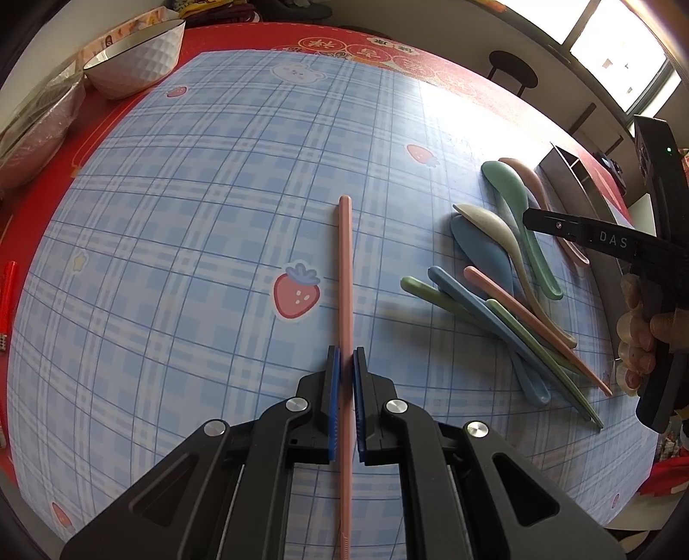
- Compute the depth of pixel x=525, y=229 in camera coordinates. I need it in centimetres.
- 17.8 cm
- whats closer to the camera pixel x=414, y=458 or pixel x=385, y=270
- Pixel x=414, y=458
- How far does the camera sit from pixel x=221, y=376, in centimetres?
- 11.5 cm
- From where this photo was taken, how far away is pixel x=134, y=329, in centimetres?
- 11.2 cm
